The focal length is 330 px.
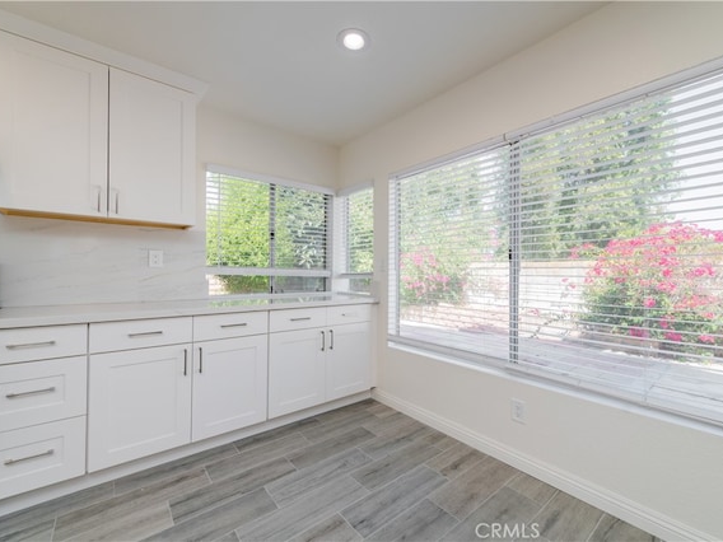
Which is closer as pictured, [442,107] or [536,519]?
[536,519]

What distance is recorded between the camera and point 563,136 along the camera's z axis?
1718 mm

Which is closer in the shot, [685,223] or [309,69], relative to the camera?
[685,223]

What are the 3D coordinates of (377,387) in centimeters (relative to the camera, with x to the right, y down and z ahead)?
(14, 101, 283)

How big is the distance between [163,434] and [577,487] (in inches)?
85.5

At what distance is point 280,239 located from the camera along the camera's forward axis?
3.07 metres

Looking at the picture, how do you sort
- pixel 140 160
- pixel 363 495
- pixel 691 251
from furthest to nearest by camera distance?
1. pixel 140 160
2. pixel 363 495
3. pixel 691 251

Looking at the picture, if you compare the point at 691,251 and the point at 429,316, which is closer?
the point at 691,251

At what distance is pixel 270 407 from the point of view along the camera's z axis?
2234 mm

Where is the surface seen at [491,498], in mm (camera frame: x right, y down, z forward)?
(643, 1115, 1579)

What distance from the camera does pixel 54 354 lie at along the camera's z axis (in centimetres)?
159

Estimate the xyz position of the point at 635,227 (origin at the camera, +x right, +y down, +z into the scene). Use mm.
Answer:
(1261, -200, 1449)

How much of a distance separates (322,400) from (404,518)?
114 cm

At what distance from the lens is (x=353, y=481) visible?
68.3 inches

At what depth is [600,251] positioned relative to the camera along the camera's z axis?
1.56 m

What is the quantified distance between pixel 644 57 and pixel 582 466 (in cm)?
193

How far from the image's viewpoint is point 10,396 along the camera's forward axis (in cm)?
151

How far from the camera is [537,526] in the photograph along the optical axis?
4.59 ft

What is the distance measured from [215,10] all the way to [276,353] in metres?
1.95

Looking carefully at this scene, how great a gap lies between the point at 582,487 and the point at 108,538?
6.95 feet

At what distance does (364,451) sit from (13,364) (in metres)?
1.78

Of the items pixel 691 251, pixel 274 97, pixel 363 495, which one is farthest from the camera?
pixel 274 97

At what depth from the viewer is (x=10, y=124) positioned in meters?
1.74
